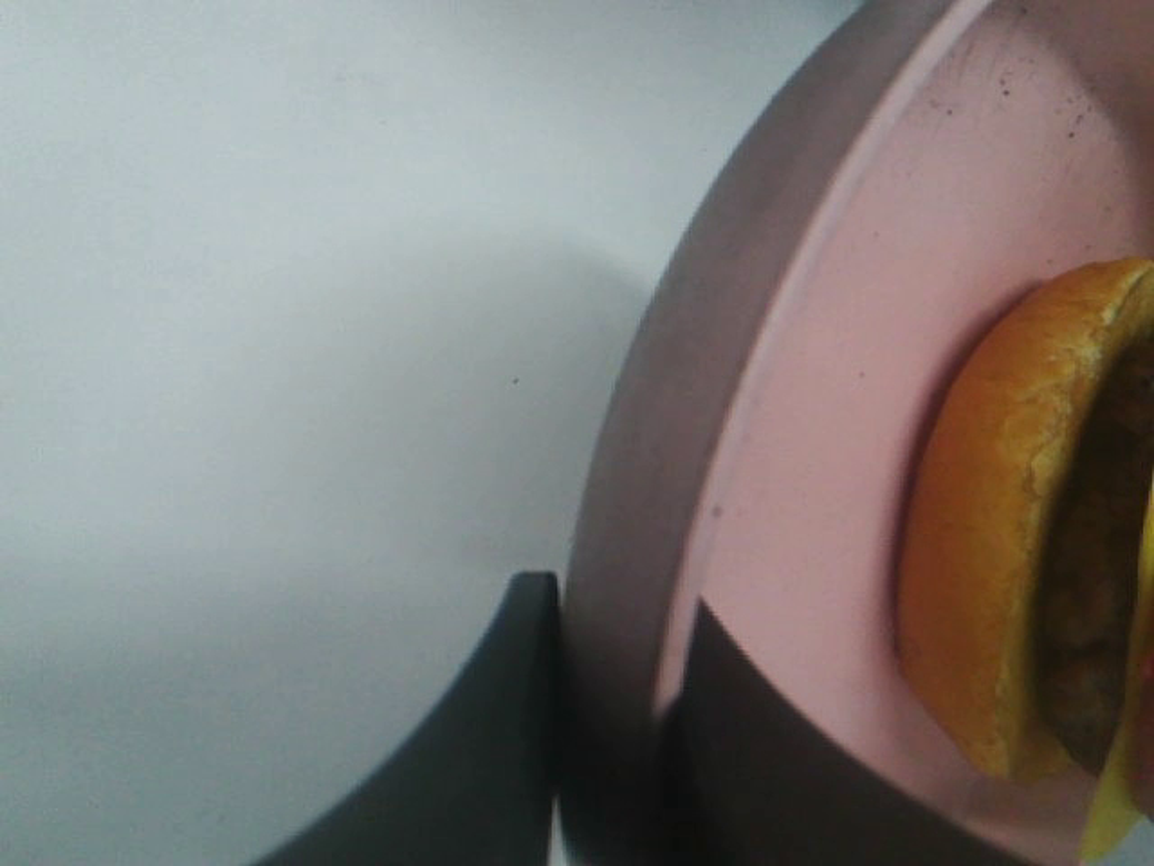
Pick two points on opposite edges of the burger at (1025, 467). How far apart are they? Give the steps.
True span ~ 8.2 cm
Edges: (1025, 296), (1025, 782)
Apparent span = 782 - 296 = 486 px
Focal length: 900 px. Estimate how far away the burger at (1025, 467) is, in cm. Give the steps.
Distance = focal length * true span / apparent span = 900 * 8.2 / 486 = 15.2 cm
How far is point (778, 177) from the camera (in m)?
0.092
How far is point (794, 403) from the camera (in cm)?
13.3
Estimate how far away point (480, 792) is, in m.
0.069
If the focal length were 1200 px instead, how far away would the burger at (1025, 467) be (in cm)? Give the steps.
Distance = focal length * true span / apparent span = 1200 * 8.2 / 486 = 20.2 cm
